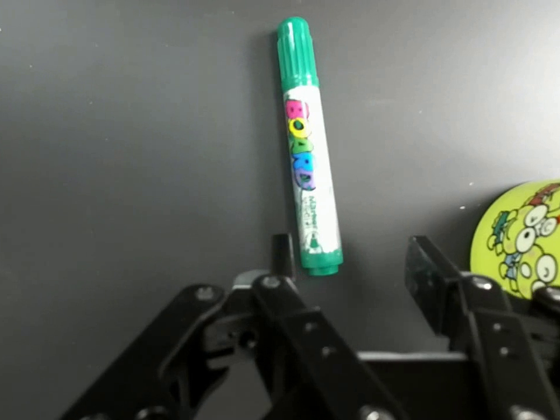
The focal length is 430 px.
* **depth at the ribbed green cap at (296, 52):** 0.196 m
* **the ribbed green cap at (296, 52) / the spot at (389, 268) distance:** 0.114 m
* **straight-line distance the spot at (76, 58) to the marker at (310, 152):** 0.118 m
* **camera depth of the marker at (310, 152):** 0.194 m
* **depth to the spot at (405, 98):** 0.217 m
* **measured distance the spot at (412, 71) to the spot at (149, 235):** 0.154 m
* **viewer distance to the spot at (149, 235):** 0.203 m
